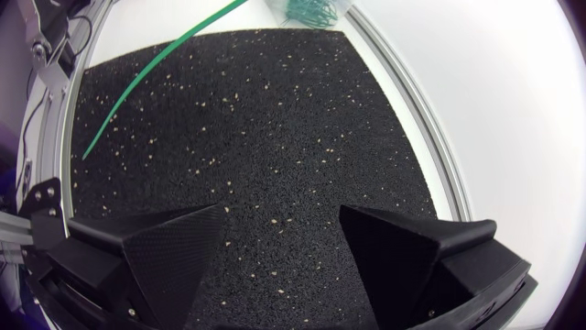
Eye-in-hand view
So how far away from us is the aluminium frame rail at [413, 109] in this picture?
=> About 414 mm from the camera.
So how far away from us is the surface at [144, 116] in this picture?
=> About 246 mm from the camera.
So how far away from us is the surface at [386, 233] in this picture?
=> About 63 mm from the camera.
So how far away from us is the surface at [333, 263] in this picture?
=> About 245 mm from the camera.
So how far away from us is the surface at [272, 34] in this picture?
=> About 365 mm from the camera.
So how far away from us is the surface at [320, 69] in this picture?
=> About 362 mm from the camera.
